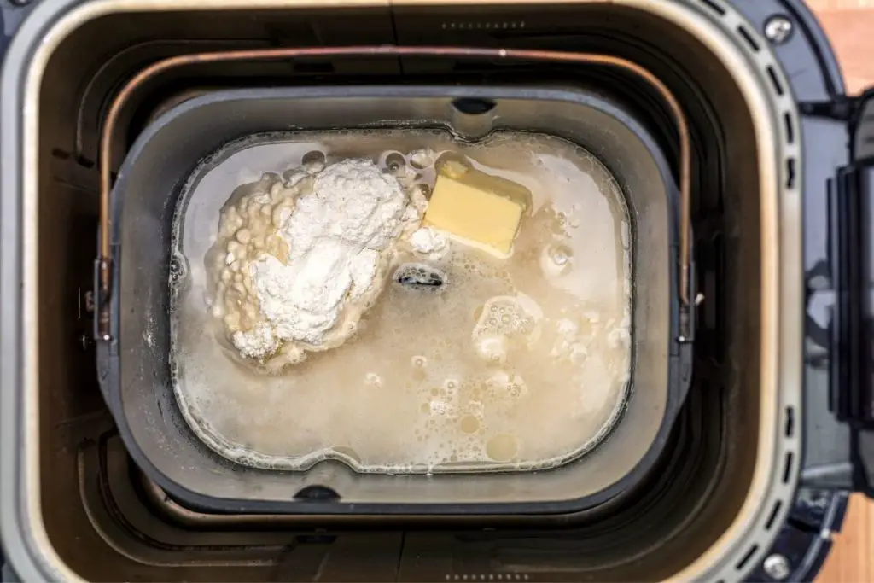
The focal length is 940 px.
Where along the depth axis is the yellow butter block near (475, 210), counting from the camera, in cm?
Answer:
About 33.6 centimetres.
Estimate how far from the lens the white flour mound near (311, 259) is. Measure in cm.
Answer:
About 32.9 centimetres.
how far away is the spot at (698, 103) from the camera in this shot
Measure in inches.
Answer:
About 12.2 inches.
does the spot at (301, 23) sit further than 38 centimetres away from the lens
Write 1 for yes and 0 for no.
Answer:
0
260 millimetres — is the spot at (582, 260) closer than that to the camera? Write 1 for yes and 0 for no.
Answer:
0
